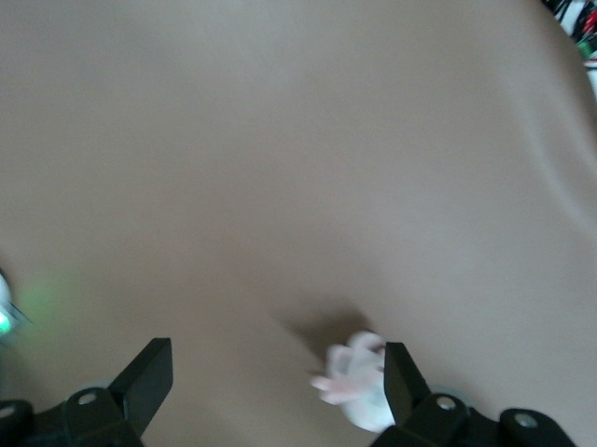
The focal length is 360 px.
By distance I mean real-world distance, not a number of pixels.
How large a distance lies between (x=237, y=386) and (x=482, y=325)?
0.457 meters

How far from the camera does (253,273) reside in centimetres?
60.8

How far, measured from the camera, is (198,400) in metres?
0.681

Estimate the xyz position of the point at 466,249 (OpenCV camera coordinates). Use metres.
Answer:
(0.272, 0.036, 0.592)

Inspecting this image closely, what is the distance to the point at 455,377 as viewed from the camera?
66.4cm

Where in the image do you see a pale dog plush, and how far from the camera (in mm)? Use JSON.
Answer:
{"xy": [359, 390], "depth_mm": 555}

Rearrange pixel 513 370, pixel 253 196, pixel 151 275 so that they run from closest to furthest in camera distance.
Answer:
pixel 253 196 → pixel 151 275 → pixel 513 370

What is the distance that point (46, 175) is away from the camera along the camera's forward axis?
22.21 inches

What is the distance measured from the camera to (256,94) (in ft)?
1.732

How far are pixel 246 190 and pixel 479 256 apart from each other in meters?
0.397

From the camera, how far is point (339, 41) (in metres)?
0.507

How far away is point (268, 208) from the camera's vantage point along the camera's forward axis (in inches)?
22.70

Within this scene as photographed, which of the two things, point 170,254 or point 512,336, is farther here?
point 512,336

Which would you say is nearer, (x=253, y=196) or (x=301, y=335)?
(x=253, y=196)

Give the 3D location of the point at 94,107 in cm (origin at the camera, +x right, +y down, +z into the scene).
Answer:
(-30.8, -17.9, 53.5)

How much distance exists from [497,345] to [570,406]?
0.673ft

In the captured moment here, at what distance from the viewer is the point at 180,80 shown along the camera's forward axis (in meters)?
0.523

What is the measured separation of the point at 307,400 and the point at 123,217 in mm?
466
